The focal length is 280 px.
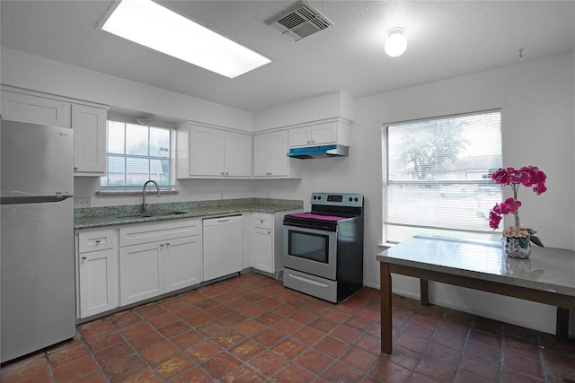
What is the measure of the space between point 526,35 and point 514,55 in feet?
1.19

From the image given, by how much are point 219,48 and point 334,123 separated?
5.29ft

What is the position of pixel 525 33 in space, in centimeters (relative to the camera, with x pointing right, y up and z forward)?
(178, 118, 212)

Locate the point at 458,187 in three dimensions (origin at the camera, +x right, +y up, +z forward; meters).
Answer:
(1.80, 0.05, 2.97)

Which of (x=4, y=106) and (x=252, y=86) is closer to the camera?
(x=4, y=106)

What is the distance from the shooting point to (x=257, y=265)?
3977mm

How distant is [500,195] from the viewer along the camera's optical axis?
2.75 meters

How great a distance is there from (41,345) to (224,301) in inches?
59.6

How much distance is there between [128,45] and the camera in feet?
7.62

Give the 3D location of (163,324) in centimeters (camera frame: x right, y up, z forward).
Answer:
(-114, -123, 261)

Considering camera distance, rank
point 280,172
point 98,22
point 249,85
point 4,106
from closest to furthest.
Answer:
1. point 98,22
2. point 4,106
3. point 249,85
4. point 280,172

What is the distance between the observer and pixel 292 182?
4359mm

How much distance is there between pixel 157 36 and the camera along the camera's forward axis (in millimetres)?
2240

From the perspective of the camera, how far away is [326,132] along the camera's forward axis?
3598mm

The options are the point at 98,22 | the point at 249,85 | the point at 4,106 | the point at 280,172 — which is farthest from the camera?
the point at 280,172

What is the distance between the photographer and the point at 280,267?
383cm

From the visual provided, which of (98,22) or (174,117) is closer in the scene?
(98,22)

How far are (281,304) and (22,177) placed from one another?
249 cm

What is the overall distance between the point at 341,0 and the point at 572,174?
7.94 feet

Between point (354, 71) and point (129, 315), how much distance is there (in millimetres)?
3296

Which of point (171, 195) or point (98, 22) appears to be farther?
point (171, 195)

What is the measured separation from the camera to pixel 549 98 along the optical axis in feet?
8.22

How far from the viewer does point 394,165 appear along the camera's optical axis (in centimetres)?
343
